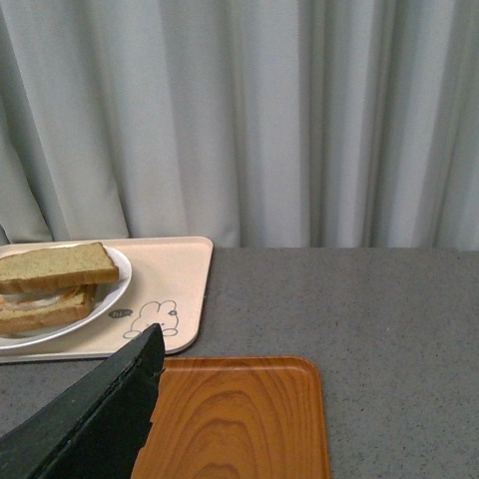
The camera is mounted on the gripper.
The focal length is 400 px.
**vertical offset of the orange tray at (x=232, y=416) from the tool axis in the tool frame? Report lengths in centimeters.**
down 27.8

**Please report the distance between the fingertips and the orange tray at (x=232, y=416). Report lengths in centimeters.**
33.7

